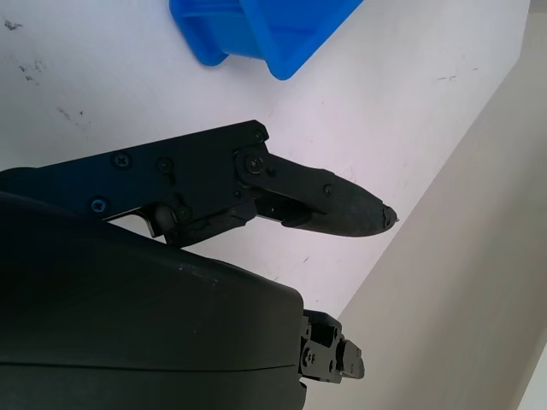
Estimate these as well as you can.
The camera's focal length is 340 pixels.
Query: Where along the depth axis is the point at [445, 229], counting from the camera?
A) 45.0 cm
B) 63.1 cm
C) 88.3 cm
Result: B)
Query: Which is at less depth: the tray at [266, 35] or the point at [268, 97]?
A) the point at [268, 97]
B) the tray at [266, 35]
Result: B)
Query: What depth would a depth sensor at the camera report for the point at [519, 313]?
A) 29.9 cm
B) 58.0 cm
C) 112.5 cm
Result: B)
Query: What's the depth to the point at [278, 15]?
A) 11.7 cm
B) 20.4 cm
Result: B)
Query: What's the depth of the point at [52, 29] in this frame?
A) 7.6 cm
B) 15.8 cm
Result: B)
